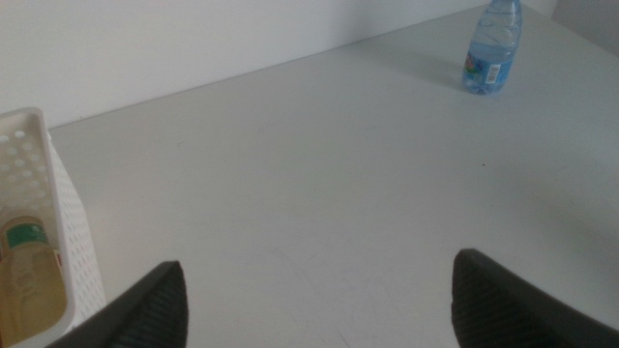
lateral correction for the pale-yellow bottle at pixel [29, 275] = left
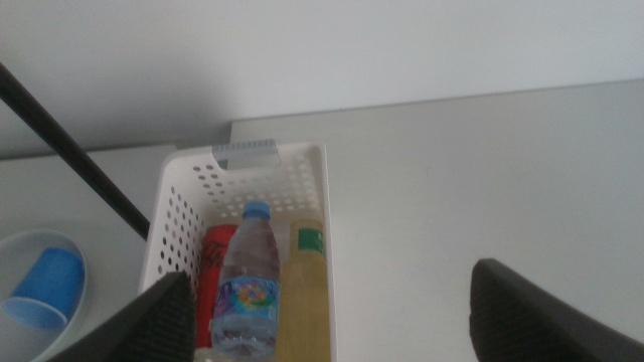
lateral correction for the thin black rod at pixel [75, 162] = left
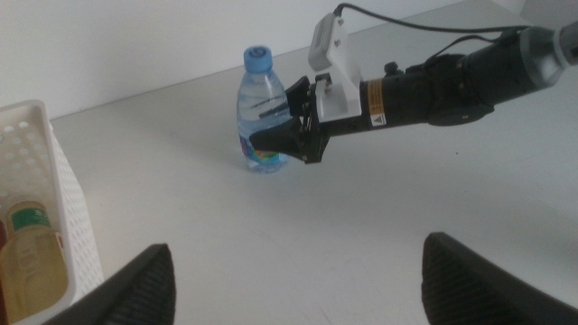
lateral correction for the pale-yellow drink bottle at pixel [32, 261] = left
